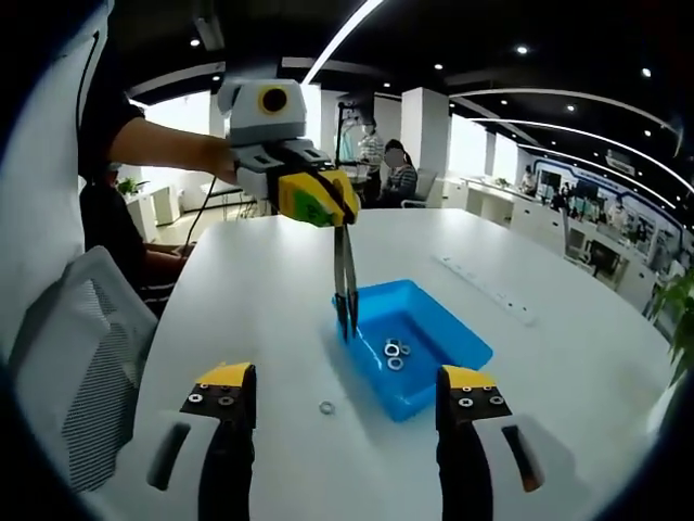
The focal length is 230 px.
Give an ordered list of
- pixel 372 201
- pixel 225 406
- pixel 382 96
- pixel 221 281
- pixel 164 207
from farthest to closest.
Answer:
pixel 382 96, pixel 164 207, pixel 372 201, pixel 221 281, pixel 225 406

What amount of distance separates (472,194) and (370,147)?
155.8 cm

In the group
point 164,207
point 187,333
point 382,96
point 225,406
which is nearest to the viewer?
point 225,406

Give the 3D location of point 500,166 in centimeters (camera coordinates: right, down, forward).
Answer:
(406.7, -264.1, 473.2)

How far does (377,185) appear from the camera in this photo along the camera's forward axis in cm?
241.9

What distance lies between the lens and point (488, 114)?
3.719 meters

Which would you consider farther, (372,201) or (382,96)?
(382,96)

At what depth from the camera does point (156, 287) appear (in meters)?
0.615

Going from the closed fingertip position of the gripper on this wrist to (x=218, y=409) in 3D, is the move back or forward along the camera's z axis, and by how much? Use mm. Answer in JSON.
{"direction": "back", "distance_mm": 38}

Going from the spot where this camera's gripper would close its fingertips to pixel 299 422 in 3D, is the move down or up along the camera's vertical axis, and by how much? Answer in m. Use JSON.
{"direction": "down", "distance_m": 0.086}

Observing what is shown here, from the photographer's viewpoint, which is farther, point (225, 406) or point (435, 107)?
point (435, 107)

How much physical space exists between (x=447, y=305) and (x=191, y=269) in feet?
1.684

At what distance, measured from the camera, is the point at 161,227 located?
3052mm

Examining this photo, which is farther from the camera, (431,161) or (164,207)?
(431,161)

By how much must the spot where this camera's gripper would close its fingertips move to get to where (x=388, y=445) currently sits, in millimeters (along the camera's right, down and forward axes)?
(32, 99, 31)

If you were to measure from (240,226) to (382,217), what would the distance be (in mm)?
493

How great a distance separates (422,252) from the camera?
21.43 inches

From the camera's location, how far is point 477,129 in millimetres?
4284

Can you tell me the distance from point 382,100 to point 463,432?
16.919 ft

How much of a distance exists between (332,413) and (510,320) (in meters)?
0.317

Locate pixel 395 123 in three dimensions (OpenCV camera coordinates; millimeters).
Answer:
(981, -2973, 4069)

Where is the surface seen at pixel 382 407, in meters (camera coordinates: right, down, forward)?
(0.034, 0.141, 0.195)

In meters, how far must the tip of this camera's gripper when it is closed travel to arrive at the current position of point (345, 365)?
0.130

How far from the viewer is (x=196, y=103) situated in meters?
2.781

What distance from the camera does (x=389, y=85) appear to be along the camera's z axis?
342.7cm

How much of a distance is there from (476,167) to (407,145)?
209.0 centimetres

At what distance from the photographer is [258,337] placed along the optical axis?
0.274 metres
